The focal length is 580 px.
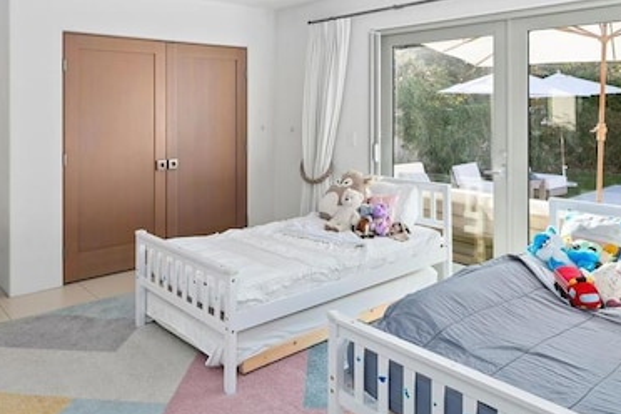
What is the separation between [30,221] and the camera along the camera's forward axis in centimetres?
453

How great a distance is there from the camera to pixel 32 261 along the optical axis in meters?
4.56

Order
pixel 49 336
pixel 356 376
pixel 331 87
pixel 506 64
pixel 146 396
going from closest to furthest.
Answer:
pixel 356 376 < pixel 146 396 < pixel 49 336 < pixel 506 64 < pixel 331 87

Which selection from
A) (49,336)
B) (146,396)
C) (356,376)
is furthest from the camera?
(49,336)

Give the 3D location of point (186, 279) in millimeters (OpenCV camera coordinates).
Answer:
(-718, 418, 3289)

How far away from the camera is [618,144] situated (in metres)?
3.81

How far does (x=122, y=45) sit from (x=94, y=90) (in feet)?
1.56

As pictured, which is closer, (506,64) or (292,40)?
(506,64)

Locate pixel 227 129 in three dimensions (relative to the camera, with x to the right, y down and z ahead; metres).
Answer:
(-0.83, -0.77, 5.77)

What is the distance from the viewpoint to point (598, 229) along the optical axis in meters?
3.23

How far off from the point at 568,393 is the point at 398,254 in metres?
2.11

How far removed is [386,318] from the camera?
2446 mm

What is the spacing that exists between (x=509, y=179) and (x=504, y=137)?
1.00 ft

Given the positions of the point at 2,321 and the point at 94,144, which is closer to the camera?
the point at 2,321

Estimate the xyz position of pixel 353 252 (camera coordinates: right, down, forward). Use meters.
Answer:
(0.26, 0.29, 3.68)

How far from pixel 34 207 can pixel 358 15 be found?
10.4 feet

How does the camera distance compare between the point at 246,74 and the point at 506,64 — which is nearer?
the point at 506,64

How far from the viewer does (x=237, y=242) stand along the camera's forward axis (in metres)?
3.93

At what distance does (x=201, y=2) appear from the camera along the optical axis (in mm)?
5396

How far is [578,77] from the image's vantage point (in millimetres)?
3962

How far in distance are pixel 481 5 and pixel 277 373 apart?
2941 millimetres

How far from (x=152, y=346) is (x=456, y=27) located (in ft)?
10.6

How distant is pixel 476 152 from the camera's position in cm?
453
